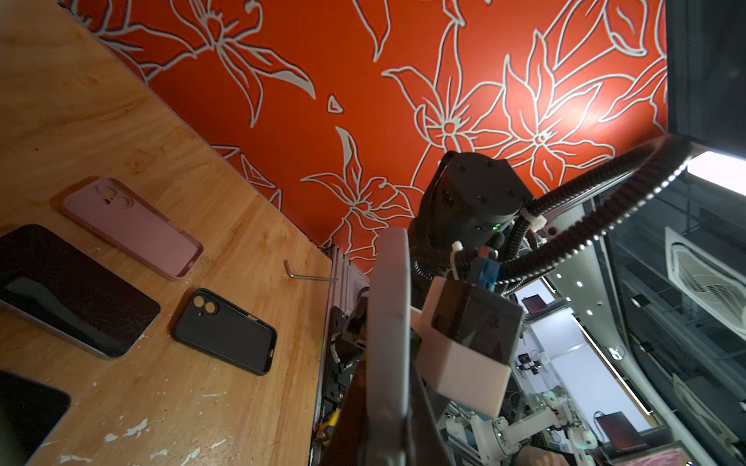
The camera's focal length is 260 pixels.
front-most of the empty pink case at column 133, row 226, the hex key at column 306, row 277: the empty pink case
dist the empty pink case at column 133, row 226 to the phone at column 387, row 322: 17.2 in
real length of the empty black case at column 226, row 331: 5.9 in
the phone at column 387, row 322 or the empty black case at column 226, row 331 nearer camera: the phone
